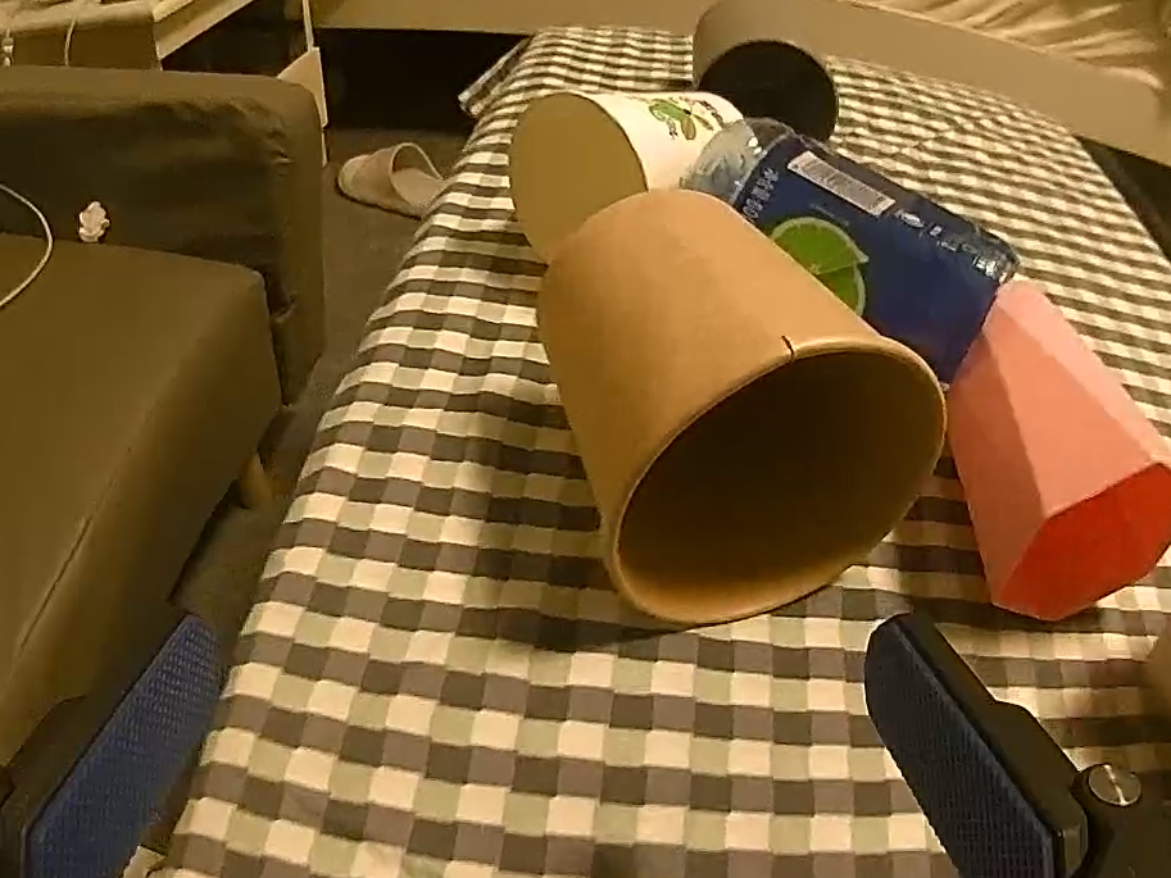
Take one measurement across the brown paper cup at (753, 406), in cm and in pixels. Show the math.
Physical size: about 11.3 cm
Edges: (694, 192), (805, 592)
Apparent size = sqrt((805 - 694)^2 + (592 - 192)^2) = 415 px
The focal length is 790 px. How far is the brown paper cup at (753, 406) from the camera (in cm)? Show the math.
Depth = focal length * physical size / apparent size = 790 * 11.3 / 415 = 21.5 cm
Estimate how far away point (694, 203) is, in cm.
20.7
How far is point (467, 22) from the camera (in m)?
1.223
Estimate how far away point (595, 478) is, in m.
0.171
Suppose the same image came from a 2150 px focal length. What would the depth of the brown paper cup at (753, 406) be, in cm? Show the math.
Depth = focal length * physical size / apparent size = 2150 * 11.3 / 415 = 58.5 cm
